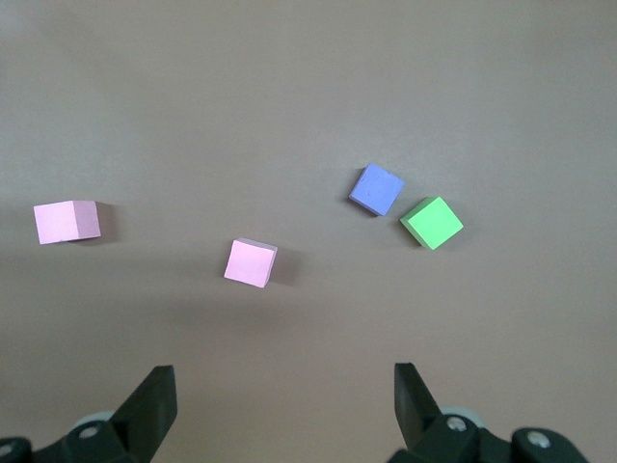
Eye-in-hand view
(1) Which direction, right or left in the image, do you nudge the purple block at (378, 187) to move it nearer the light pink block at (252, 258)?
Solution: left
(2) Switching this landscape shot to portrait by rotating it 90 degrees to the right, is the light pink block at (252, 258) below or above the purple block at (378, 187)?
Solution: above
